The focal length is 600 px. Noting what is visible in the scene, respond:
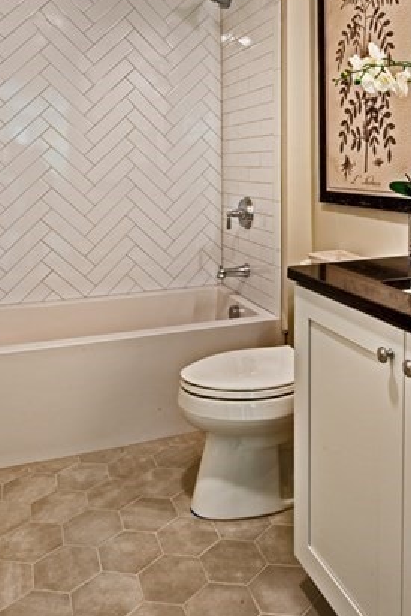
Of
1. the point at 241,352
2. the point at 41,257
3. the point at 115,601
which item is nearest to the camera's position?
the point at 115,601

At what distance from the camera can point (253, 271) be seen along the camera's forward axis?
3.12m

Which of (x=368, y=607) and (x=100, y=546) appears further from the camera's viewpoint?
(x=100, y=546)

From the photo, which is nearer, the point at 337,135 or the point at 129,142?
the point at 337,135

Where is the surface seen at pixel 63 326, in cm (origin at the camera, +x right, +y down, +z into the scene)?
(-75, 9, 329)

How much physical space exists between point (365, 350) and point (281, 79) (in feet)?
5.71

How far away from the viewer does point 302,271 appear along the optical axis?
5.13ft

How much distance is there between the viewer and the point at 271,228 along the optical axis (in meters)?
2.87

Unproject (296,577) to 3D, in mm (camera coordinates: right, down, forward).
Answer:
(270, 776, 1840)

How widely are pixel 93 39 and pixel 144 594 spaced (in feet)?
8.71

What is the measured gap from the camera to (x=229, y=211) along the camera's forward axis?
133 inches

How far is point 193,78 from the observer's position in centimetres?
336

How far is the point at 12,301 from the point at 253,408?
177 cm

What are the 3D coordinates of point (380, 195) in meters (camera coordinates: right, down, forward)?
(0.65, -0.42, 2.18)

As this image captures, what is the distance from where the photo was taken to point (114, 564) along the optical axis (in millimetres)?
1940

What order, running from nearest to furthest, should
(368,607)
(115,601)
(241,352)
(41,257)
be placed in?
(368,607) < (115,601) < (241,352) < (41,257)

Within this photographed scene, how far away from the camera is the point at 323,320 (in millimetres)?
1483

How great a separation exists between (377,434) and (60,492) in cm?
147

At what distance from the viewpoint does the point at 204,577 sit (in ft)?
6.10

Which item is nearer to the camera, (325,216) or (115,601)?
(115,601)

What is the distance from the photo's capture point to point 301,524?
5.56ft

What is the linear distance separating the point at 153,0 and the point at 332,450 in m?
2.74

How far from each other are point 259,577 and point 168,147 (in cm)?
232
